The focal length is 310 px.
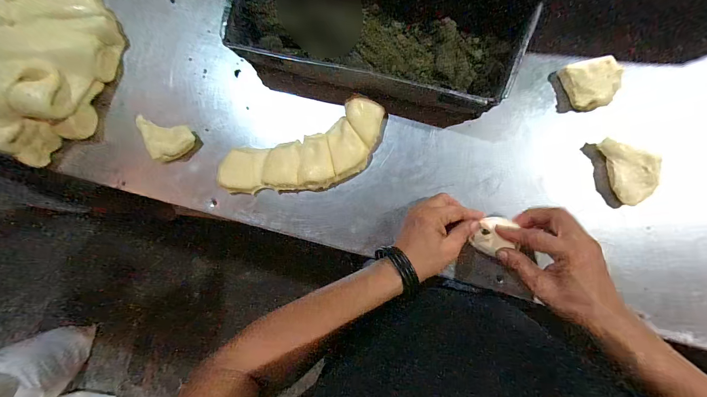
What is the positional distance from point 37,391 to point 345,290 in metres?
1.672

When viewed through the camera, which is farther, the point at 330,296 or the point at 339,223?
the point at 339,223

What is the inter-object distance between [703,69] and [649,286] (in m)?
0.268

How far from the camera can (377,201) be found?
1.404 feet

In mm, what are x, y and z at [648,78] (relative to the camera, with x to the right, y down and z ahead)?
(365, -149, 387)

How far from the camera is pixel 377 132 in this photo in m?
0.422

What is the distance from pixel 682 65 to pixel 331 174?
45.0 centimetres

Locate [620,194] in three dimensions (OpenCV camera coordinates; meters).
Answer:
(0.315, -0.004, 0.369)

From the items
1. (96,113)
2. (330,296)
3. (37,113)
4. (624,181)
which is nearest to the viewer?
(330,296)

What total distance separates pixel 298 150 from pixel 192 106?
17.3 centimetres

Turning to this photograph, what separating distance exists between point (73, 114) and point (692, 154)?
816 mm

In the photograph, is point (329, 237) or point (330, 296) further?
point (329, 237)

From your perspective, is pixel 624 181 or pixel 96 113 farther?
pixel 96 113

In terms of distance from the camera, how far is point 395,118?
0.427 m

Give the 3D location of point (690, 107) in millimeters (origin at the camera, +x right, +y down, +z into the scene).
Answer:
(405, -109, 377)

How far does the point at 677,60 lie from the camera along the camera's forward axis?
379 millimetres

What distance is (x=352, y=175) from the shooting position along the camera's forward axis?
1.403 ft

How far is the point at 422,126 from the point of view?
422 millimetres

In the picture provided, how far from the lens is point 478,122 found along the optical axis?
41.1cm

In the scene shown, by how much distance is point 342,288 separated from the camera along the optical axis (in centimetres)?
33.6

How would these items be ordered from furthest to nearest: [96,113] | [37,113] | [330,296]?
1. [96,113]
2. [37,113]
3. [330,296]

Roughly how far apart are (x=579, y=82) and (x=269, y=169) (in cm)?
40.6

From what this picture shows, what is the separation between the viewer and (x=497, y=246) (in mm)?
361
